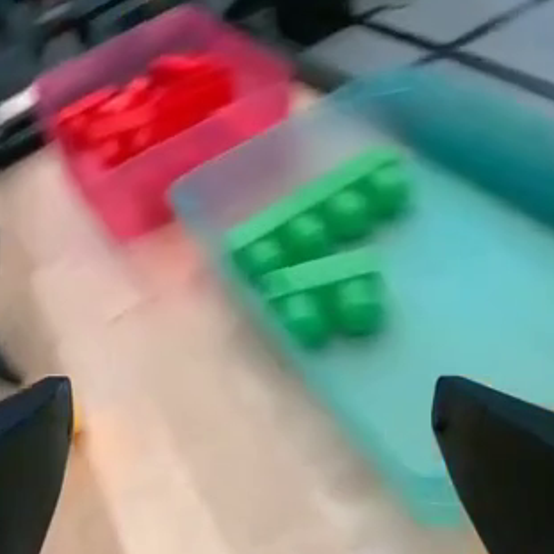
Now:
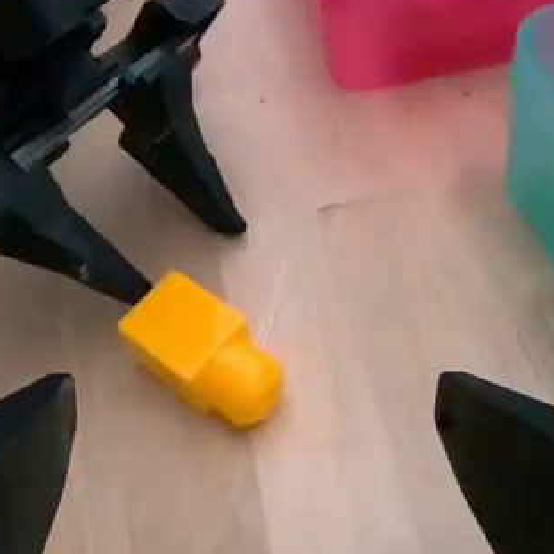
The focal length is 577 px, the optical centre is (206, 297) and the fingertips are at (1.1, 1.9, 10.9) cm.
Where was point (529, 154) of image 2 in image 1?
[212, 250]
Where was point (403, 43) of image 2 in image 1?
[144, 207]
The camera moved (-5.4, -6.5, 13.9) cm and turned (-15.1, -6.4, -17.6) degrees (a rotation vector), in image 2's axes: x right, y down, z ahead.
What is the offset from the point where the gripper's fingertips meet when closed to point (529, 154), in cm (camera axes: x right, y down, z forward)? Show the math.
Same point in image 1: (212, 250)
Lens distortion: small
Without the rotation = (212, 250) rotated by (15.1, 6.4, 17.6) degrees = (318, 106)
Disparity in x = 318 - 529 = -211 px
Pixels from centre = 318 - 206 = 112 px
Depth = (focal length * move right - pixels from centre * move ahead) / disparity = (577 * (-5.4) - 112 * 13.9) / (-211) = (-3115.8 - 1556.8) / (-211) = -4672.6 / (-211) = 22.1 cm
Right of the camera ≈ 12.5 cm
Down from the camera ≈ -5.6 cm
Offset = (right, down, depth) - fingertips = (12.5, -5.6, 22.1) - (1.1, 1.9, 10.9) = (11.4, -7.5, 11.2) cm
Between the fingers? no
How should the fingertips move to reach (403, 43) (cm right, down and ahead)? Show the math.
Same point in image 1: (144, 207)
Lens distortion: small
Without the rotation = (144, 207) rotated by (15.1, 6.4, 17.6) degrees = (263, 37)
Disparity in x = 263 - 403 = -140 px
Pixels from centre = 263 - 206 = 57 px
Depth = (focal length * move right - pixels from centre * move ahead) / disparity = (577 * (-5.4) - 57 * 13.9) / (-140) = (-3115.8 - 792.3) / (-140) = -3908.1 / (-140) = 27.9 cm
Right of the camera = (x - centre x) * depth / focal length = (403 - 206) * 27.9 / 577 = 9.5 cm
Down from the camera = (y - centre y) * depth / focal length = (43 - 297) * 27.9 / 577 = -12.3 cm
Offset = (right, down, depth) - fingertips = (9.5, -12.3, 27.9) - (1.1, 1.9, 10.9) = (8.4, -14.2, 17.0) cm
Between the fingers? no
